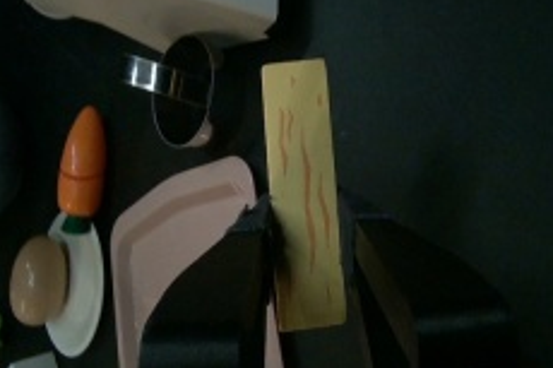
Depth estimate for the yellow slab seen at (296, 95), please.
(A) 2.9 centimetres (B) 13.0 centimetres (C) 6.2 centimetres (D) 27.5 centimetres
B
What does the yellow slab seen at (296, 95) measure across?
2.1 centimetres
